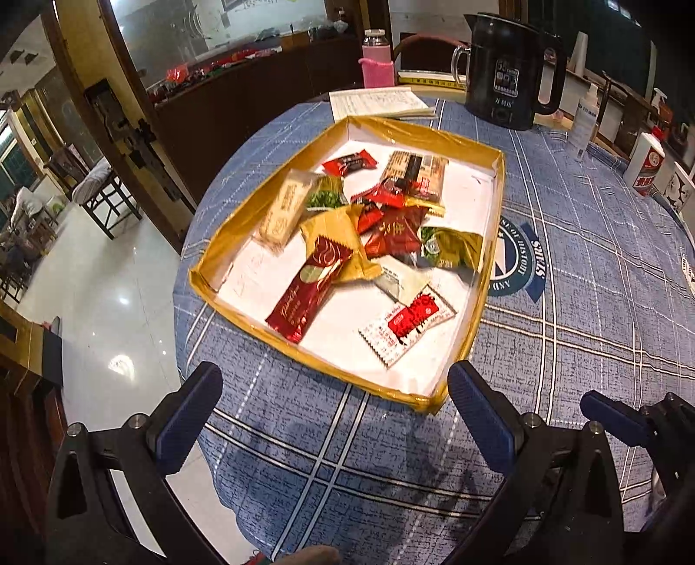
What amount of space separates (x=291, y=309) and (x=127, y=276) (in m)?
1.89

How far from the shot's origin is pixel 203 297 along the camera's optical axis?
0.673 ft

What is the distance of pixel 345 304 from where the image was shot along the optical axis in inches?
8.90

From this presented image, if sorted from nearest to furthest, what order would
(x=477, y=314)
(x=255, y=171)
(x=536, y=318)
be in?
1. (x=477, y=314)
2. (x=536, y=318)
3. (x=255, y=171)

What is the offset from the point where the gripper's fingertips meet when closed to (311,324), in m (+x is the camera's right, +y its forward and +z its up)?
(-0.019, 0.090, 0.002)

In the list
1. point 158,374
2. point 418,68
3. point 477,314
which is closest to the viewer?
point 477,314

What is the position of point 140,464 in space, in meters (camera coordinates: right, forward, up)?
(-0.051, 0.044, -0.047)

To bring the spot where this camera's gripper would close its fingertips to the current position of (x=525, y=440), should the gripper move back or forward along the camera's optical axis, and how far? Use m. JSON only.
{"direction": "back", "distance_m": 0.074}

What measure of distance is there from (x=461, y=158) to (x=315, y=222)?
0.23 meters

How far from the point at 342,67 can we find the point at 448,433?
1754mm

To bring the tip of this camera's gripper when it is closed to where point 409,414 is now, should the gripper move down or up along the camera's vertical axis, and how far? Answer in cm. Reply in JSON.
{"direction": "down", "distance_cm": 6.0}

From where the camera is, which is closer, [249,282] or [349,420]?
[349,420]

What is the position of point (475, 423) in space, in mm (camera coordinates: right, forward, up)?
(53, 80, -52)

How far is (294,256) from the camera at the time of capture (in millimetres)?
260

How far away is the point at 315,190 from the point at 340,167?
7.4 centimetres

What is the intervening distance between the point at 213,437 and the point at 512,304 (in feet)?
0.94

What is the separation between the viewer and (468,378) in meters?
0.09

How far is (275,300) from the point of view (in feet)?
0.77

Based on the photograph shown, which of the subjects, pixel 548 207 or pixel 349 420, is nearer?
pixel 349 420

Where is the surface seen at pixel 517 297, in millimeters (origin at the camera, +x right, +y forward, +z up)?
(170, 208, -12)

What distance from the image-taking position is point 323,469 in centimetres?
16.1

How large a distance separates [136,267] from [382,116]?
6.005ft

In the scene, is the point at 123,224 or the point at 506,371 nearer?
the point at 506,371

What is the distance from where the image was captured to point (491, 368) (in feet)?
0.59

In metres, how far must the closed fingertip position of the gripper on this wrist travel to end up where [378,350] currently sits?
0.07

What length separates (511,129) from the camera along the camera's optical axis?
0.38 meters

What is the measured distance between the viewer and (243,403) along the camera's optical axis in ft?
0.64
